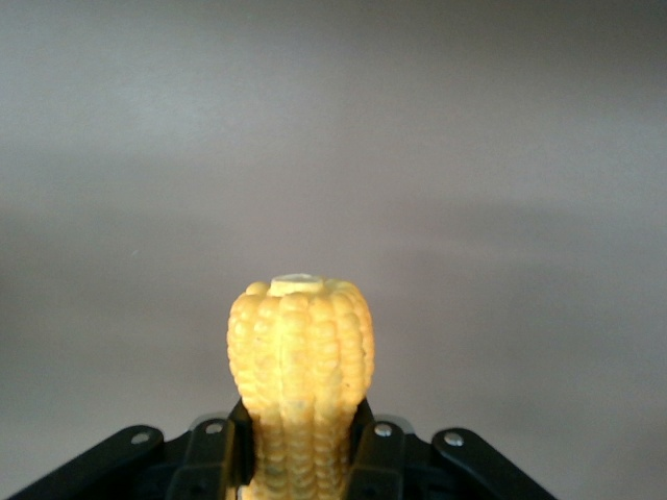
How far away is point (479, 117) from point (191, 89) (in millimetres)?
246

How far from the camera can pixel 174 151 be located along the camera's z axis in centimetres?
36.0

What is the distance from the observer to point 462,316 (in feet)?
1.222

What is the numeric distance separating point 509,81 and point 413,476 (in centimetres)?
31.7

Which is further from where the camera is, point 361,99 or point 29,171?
point 29,171

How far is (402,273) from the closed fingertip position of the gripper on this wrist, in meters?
0.220

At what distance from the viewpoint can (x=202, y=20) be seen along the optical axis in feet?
1.090

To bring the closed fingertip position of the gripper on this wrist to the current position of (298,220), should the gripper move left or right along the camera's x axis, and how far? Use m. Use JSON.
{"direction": "left", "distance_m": 0.023}

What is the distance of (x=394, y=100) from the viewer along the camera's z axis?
1.096ft

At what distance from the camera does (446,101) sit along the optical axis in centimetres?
33.1

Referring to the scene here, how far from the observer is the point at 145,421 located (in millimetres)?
431

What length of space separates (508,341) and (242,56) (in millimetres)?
346

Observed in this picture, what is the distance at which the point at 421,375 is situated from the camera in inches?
15.35

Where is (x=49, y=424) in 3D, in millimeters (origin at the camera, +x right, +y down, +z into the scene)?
(-318, 192, 443)

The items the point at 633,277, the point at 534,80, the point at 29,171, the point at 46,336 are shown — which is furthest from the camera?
the point at 46,336

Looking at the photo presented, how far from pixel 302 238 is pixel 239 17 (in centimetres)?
19.1

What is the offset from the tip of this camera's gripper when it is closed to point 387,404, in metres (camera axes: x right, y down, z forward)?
(0.061, 0.093, 0.237)

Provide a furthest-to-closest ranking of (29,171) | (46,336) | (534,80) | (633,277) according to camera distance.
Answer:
1. (46,336)
2. (29,171)
3. (633,277)
4. (534,80)

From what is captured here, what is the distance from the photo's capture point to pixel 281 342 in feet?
0.375

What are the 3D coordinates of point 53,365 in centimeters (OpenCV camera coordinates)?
(-30.0, 12.1, 42.4)

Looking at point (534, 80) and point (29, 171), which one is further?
point (29, 171)

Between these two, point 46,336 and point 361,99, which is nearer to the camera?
point 361,99

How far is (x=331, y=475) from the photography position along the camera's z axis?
0.121 m

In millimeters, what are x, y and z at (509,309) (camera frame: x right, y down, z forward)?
(158, 53, 368)

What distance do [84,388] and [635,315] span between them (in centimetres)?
55.0

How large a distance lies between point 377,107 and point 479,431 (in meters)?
0.326

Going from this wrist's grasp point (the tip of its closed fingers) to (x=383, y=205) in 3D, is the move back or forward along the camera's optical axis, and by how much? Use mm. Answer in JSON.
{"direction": "forward", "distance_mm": 192}
